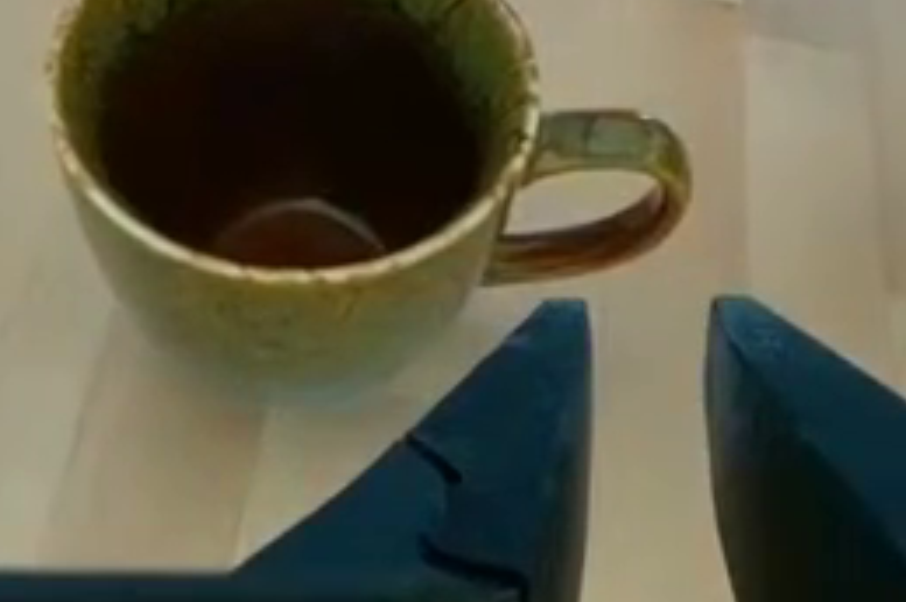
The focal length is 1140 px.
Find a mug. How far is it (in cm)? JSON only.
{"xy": [306, 131], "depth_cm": 31.5}
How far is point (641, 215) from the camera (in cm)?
29.5
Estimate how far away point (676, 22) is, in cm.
41.7
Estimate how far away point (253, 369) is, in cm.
25.4
